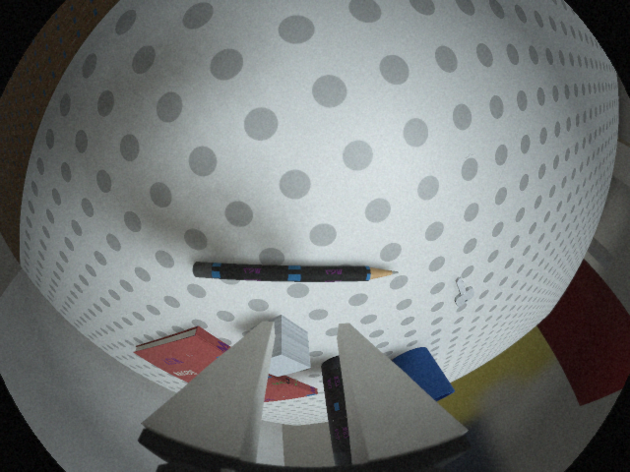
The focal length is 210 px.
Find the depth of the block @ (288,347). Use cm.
about 14.5 cm
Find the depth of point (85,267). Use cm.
about 11.8 cm
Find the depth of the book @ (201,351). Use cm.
about 17.6 cm
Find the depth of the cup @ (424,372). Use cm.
about 20.6 cm
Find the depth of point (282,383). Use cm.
about 23.9 cm
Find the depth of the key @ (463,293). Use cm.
about 17.7 cm
